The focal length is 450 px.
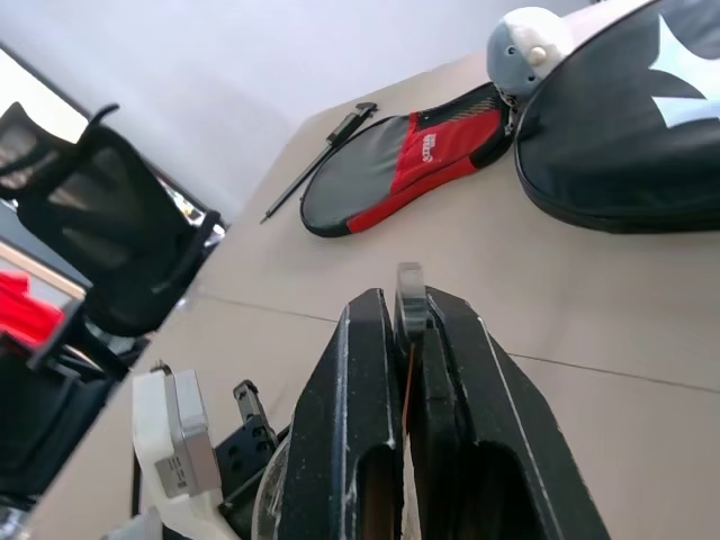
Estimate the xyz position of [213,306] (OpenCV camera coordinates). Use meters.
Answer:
(-0.190, 0.050, 0.592)

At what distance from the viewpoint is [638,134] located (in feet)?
0.891

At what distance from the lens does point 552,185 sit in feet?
0.995

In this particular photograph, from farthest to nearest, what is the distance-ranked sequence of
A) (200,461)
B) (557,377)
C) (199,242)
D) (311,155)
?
1. (199,242)
2. (311,155)
3. (557,377)
4. (200,461)

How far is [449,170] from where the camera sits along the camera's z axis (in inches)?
16.13

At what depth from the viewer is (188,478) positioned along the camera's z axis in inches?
6.69

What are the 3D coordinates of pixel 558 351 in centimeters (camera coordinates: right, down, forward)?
(11.8, 4.8, 25.5)

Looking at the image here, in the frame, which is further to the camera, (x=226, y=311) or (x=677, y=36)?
(x=226, y=311)

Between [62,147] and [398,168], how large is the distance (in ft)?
2.853

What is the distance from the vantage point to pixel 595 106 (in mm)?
311

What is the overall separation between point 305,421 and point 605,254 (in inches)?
10.52

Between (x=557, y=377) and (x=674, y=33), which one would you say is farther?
(x=674, y=33)

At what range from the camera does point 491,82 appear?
435 mm

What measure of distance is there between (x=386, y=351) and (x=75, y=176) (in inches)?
45.93

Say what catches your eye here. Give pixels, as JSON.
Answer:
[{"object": "black mesh office chair", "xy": [107, 225]}]

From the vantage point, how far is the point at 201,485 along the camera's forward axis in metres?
0.174

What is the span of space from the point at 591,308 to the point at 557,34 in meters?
0.244

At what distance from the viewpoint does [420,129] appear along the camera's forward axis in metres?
0.474
